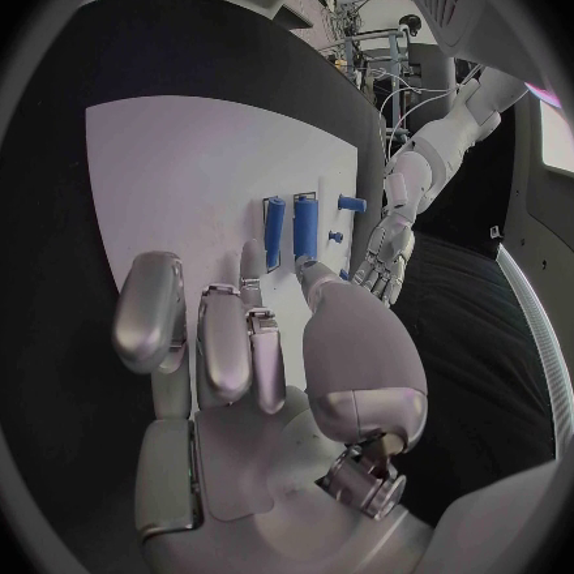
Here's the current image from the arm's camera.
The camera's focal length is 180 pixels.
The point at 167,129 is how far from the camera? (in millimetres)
82 mm
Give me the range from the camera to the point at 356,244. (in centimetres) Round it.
43 cm
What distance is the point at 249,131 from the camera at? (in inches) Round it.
5 in
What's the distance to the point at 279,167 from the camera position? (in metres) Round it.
0.17 m
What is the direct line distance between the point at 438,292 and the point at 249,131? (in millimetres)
1812 mm
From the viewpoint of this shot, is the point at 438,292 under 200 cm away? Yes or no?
yes
